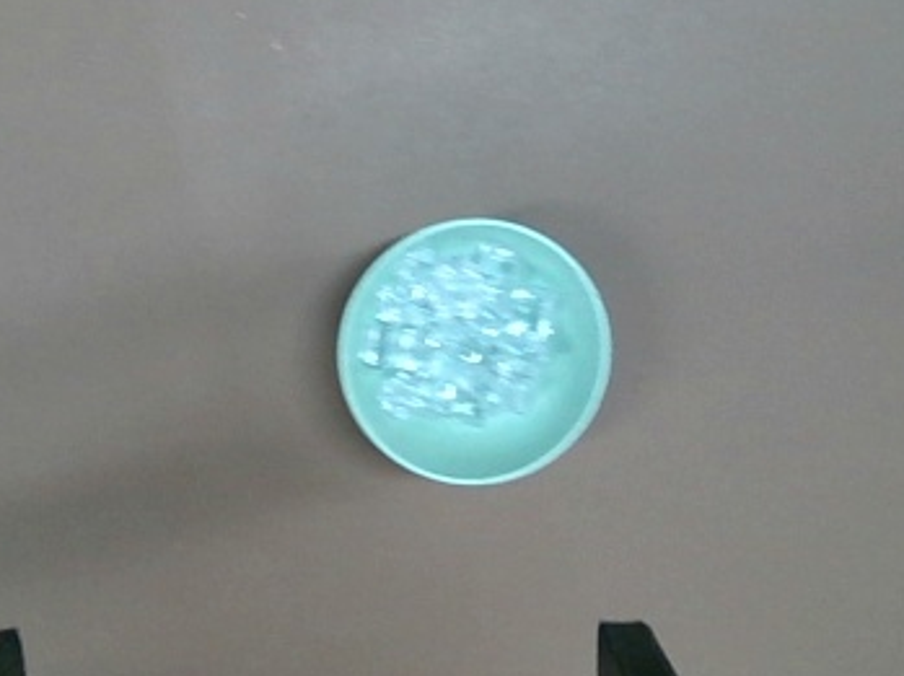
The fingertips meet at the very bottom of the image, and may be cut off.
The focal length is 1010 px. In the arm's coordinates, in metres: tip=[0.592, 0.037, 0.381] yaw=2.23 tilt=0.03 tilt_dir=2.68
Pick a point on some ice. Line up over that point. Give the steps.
Ice: pixel (457, 335)
Going straight down, the gripper lands at: (333, 318)
Error right in the picture ~ 0.064 m
Error up in the picture ~ -0.007 m
Picture right, in the arm's axes = (cos(yaw), sin(yaw)) = (cos(2.23), sin(2.23)) = (-0.612, 0.790)
Picture up, in the arm's axes = (-sin(yaw), cos(yaw)) = (-0.790, -0.612)
Move = error right * picture right + error up * picture up = 0.064 * (-0.612, 0.790) + (-0.007) * (-0.790, -0.612) = (-0.034, 0.055) m
New position = tip + move = (0.592, 0.037) + (-0.034, 0.055) = (0.558, 0.092) m
Distance to move = sqrt((-0.034)**2 + 0.055**2) = 0.065 m
Lined up before the move (within 0.02 m)? 0.065 >= 0.02, so no
